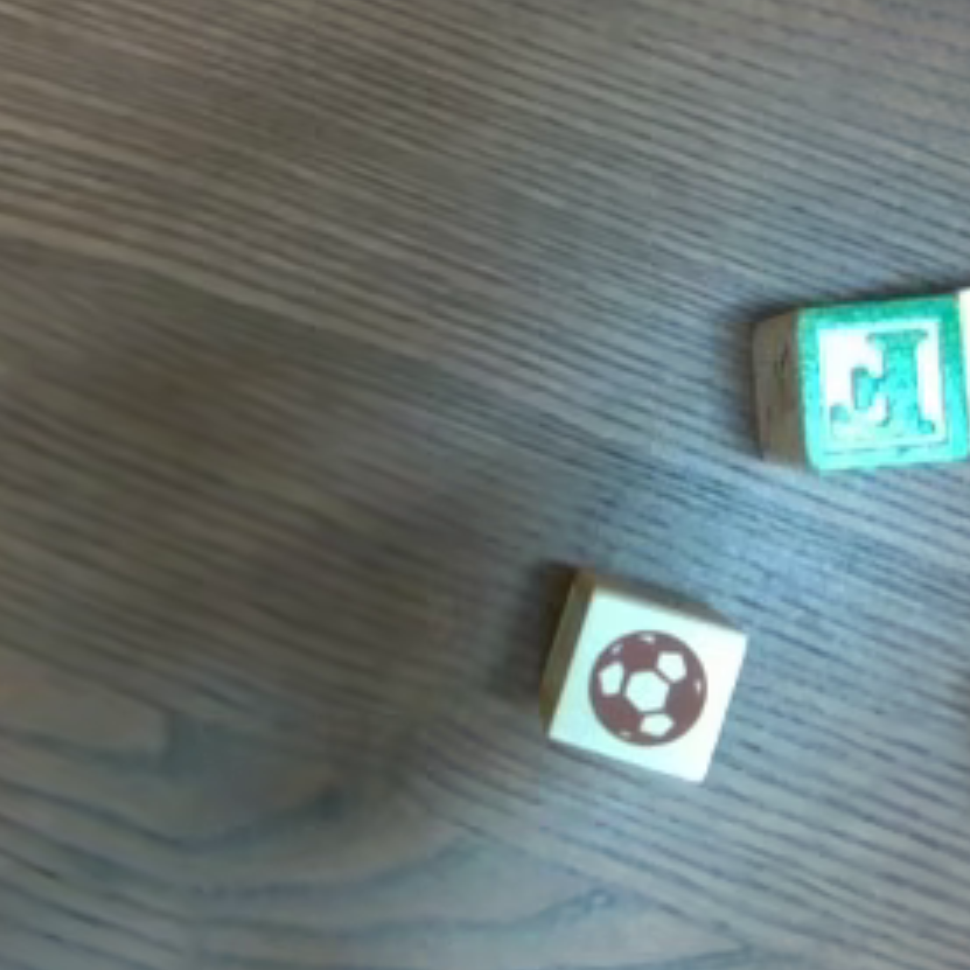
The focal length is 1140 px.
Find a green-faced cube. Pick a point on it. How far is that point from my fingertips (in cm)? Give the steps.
Where the fingertips would meet: at (417, 854), depth ≈ 9.5 cm
Green-faced cube: at (859, 362), depth ≈ 20.8 cm
Forward = object depth - fingertip depth = 20.8 - 9.5 = 11.3 cm
Right of the fingertips ≈ 8.0 cm
Down from the fingertips ≈ -5.0 cm
Distance = √(forward² + right² + down²) = √(11.3² + 8.0² + (-5.0)²) = 14.7 cm
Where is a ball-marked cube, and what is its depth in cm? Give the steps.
Location: (642, 674)
Edges: (554, 652), (730, 702)
Apparent size = √((730 - 554)² + (702 - 652)²) = 183 px
Real size ≈ 3.3 cm
Distance = focal length · real size / apparent size = 1140 · 3.3 / 183 = 20.6 cm
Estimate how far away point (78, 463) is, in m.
0.243
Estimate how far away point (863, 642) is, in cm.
24.1
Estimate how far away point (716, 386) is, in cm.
24.1
